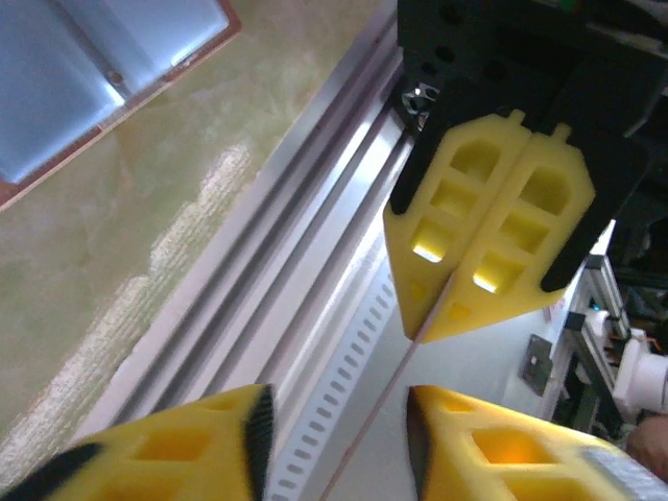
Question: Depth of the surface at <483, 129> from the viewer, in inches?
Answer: Roughly 4.1 inches from the viewpoint.

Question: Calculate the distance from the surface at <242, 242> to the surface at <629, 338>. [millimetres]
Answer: I'd say 885 millimetres.

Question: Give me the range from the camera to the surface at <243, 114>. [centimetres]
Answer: 24.3 centimetres or so.

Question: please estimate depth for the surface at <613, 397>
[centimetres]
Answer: Roughly 79.8 centimetres from the viewpoint.

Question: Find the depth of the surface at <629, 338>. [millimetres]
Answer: 820 millimetres from the camera.

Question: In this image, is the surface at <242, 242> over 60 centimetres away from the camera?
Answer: No

